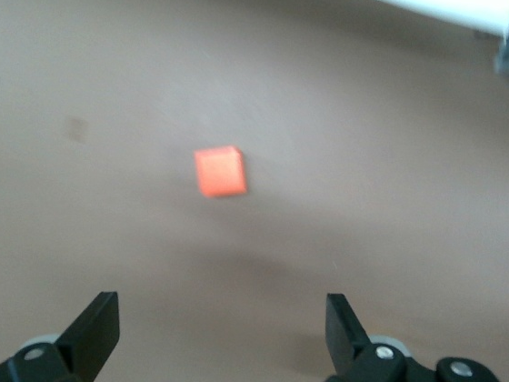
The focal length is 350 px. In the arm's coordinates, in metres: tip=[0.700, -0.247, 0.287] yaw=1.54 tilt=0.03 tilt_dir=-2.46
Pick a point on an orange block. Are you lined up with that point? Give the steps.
Orange block: at (219, 165)
Going straight down, the gripper lands at: (242, 200)
Error right in the image ≈ -0.023 m
Error up in the image ≈ 0.048 m
Image right, in the arm's axes = (cos(yaw), sin(yaw)) = (cos(1.54), sin(1.54)) = (0.031, 1.000)
Image up, in the arm's axes = (-sin(yaw), cos(yaw)) = (-1.000, 0.031)
Move = error right * image right + error up * image up = -0.023 * (0.031, 1.000) + 0.048 * (-1.000, 0.031) = (-0.049, -0.022) m
New position = tip + move = (0.700, -0.247) + (-0.049, -0.022) = (0.651, -0.269) m
Distance to move = sqrt((-0.049)^2 + (-0.022)^2) = 0.054 m
Lined up (within 0.02 m)? 0.054 >= 0.02, so no
